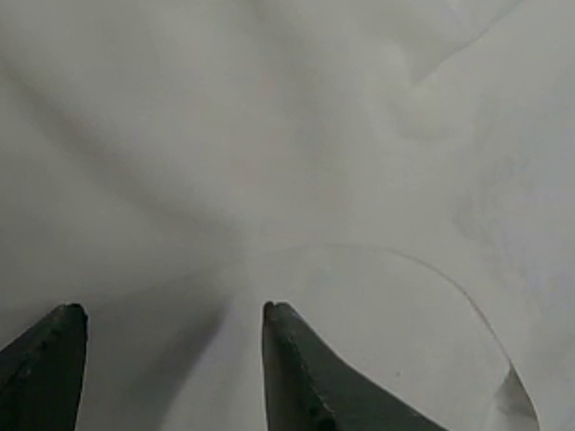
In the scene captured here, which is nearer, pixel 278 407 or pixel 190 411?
pixel 278 407

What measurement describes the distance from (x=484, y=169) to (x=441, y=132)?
0.017 m

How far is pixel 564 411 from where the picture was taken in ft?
0.729

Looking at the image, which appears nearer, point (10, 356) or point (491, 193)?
point (10, 356)

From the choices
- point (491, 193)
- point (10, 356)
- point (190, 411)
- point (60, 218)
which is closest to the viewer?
point (10, 356)

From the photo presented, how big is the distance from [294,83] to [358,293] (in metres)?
0.053

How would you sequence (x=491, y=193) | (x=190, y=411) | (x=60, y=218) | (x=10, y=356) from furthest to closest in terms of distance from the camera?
(x=491, y=193) > (x=190, y=411) > (x=60, y=218) > (x=10, y=356)

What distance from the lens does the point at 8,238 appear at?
0.447 feet

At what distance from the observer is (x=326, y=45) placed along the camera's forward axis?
6.26 inches

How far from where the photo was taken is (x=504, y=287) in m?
0.200

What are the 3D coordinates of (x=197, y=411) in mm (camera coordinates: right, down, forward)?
(-20, 44, 164)

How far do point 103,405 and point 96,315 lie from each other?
0.020m

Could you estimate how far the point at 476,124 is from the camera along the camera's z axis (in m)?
0.183

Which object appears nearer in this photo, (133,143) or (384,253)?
(133,143)

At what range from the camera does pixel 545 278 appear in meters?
0.206

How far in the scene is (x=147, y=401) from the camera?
0.158m

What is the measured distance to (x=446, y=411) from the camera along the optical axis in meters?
0.200

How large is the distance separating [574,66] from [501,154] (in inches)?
1.21

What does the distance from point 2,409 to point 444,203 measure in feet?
0.407

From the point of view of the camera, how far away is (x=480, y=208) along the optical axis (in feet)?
0.622

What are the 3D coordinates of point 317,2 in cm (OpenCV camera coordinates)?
(0.6, -4.5, 15.6)

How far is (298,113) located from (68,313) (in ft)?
0.212

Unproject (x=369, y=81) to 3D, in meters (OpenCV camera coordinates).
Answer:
(0.018, -0.030, 0.166)
